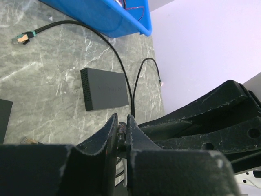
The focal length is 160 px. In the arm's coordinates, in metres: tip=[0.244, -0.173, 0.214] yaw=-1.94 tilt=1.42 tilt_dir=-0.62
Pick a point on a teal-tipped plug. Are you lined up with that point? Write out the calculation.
Teal-tipped plug: pixel (21, 38)
Going straight down, the gripper lands at: (17, 135)
Error right in the image ≈ -0.045 m (as if seen from straight overhead; perspective puts the point's pixel right of the landing spot)
Error up in the image ≈ 0.148 m
Image right, in the arm's axes = (cos(yaw), sin(yaw)) = (cos(-1.94), sin(-1.94)) = (-0.361, -0.933)
Image up, in the arm's axes = (-sin(yaw), cos(yaw)) = (0.933, -0.361)
Move = error right × image right + error up × image up = -0.045 × (-0.361, -0.933) + 0.148 × (0.933, -0.361) = (0.154, -0.011) m
New position = tip + move = (0.244, -0.173) + (0.154, -0.011) = (0.398, -0.184) m
Distance to move = √(0.154² + (-0.011)²) = 0.154 m
Lined up (within 0.02 m)? 0.154 ≥ 0.02, so no
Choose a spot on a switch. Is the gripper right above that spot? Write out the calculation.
Switch: pixel (104, 94)
Going straight down, the gripper lands at: (17, 135)
Error right in the image ≈ 0.158 m
Error up in the image ≈ 0.126 m
Image right, in the arm's axes = (cos(yaw), sin(yaw)) = (cos(-1.94), sin(-1.94)) = (-0.361, -0.933)
Image up, in the arm's axes = (-sin(yaw), cos(yaw)) = (0.933, -0.361)
Move = error right × image right + error up × image up = 0.158 × (-0.361, -0.933) + 0.126 × (0.933, -0.361) = (0.061, -0.193) m
New position = tip + move = (0.244, -0.173) + (0.061, -0.193) = (0.305, -0.366) m
Distance to move = √(0.061² + (-0.193)²) = 0.202 m
Lined up (within 0.02 m)? 0.202 ≥ 0.02, so no
